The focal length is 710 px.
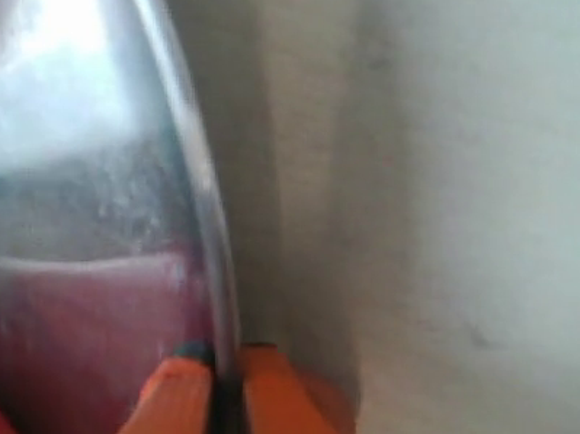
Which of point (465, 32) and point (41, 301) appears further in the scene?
point (41, 301)

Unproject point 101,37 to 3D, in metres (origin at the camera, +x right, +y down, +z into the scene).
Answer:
(-0.031, -0.030, 0.116)

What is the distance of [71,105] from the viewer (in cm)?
12.3

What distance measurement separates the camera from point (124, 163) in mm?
122

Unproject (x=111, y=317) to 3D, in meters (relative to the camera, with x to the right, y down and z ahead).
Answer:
(-0.034, 0.019, 0.133)

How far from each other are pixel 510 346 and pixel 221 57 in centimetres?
6.7

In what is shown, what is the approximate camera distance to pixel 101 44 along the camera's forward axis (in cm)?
11.7

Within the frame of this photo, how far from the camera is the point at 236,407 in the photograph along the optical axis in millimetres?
104

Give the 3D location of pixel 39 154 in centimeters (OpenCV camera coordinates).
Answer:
(-4.6, -1.2, 12.9)

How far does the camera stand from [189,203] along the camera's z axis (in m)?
0.118

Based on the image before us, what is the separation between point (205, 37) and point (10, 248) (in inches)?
2.28

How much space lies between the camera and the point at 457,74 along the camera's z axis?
0.351ft

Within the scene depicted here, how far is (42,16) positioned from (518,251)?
0.086m

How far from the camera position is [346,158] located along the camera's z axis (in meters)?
0.119

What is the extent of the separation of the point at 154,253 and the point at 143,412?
39 millimetres

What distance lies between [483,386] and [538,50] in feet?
0.174

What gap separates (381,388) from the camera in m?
0.128

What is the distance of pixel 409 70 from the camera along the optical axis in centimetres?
11.0

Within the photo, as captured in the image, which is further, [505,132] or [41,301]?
[41,301]

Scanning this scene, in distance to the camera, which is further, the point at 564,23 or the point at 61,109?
the point at 61,109

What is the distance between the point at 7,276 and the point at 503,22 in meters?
0.103
